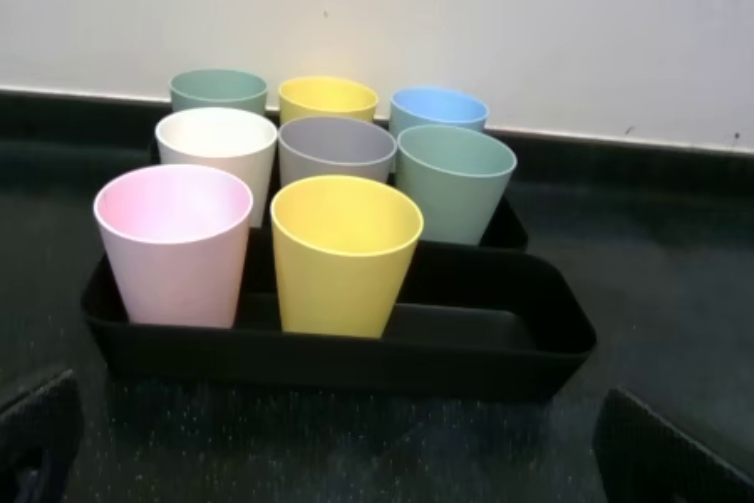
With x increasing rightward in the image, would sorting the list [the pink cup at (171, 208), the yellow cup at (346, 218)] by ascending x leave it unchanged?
Yes.
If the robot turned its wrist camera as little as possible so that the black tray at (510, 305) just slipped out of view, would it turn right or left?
Left.
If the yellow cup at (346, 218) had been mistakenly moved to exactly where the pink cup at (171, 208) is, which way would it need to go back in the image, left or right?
Right.
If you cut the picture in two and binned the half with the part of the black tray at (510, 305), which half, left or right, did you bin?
Right.
